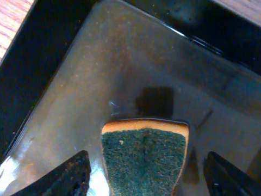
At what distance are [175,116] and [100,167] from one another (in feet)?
0.221

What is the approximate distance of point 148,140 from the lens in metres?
0.099

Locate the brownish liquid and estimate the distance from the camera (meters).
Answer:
[135,71], 0.132 meters

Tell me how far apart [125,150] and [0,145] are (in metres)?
0.090

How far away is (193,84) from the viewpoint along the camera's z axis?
12.6 centimetres

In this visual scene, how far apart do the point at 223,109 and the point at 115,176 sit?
0.286ft

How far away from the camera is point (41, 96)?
0.453 ft

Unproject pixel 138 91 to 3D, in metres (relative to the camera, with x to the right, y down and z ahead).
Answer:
(0.006, -0.005, 0.131)

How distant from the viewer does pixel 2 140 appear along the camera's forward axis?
12.8 centimetres

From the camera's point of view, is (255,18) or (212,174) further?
(255,18)

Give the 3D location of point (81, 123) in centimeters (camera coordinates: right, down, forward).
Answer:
(-3.6, 1.9, 13.6)

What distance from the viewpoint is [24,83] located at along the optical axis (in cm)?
11.9

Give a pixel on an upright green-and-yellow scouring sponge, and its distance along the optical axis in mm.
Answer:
(145, 143), 99 mm

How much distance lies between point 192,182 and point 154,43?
4.17 inches

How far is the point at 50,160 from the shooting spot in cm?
13.9

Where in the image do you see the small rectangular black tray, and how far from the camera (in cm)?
(31, 82), 12.3 cm

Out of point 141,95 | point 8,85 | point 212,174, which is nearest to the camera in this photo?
point 212,174

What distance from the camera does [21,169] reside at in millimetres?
141

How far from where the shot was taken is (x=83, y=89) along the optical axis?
13.6 cm

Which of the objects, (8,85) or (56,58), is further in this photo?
(56,58)
